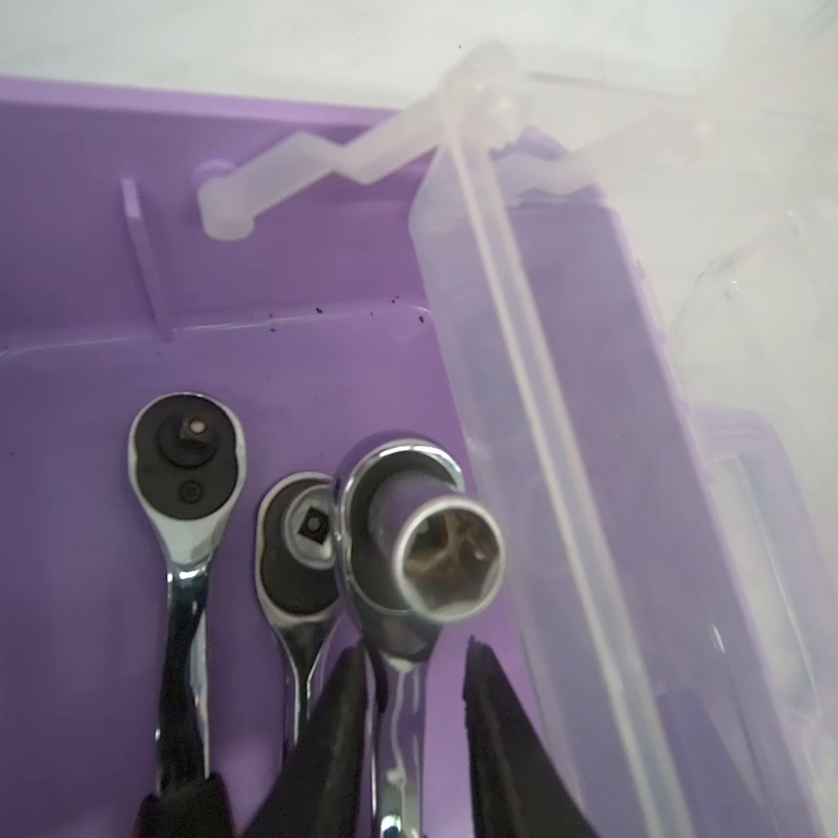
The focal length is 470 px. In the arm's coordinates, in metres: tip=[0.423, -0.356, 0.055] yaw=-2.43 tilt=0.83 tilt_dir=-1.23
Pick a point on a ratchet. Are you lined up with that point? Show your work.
Ratchet: pixel (401, 653)
Going straight down, the gripper lands at: (415, 679)
Error right in the image ≈ -0.005 m
Error up in the image ≈ 0.005 m
Image right, in the arm's axes = (cos(yaw), sin(yaw)) = (cos(-2.43), sin(-2.43)) = (-0.757, -0.653)
Image up, in the arm's axes = (-sin(yaw), cos(yaw)) = (0.653, -0.757)
Move = error right × image right + error up × image up = -0.005 × (-0.757, -0.653) + 0.005 × (0.653, -0.757) = (0.007, -0.001) m
Goal = tip + move = (0.423, -0.356) + (0.007, -0.001) = (0.430, -0.357) m
Distance to move = √(0.007² + (-0.001)²) = 0.007 m
Lined up (within 0.02 m)? 0.007 < 0.02, so yes
